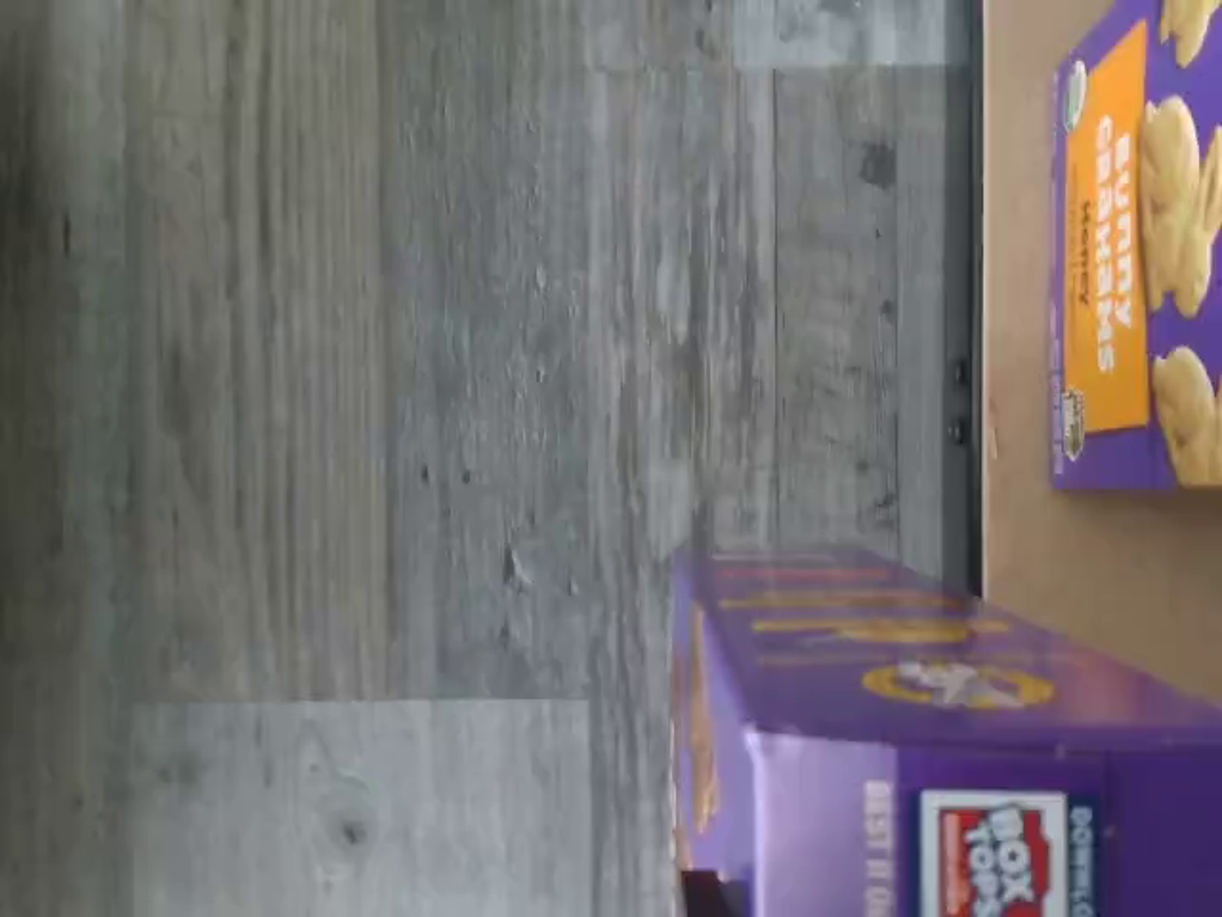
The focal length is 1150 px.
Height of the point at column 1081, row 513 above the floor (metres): 0.070
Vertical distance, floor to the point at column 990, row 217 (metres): 0.067
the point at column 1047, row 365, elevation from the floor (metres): 0.069
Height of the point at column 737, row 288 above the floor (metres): 0.000
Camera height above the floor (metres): 0.456
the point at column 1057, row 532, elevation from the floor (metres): 0.069
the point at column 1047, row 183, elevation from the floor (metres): 0.069
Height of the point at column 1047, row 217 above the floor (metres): 0.069
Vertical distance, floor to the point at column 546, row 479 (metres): 0.000
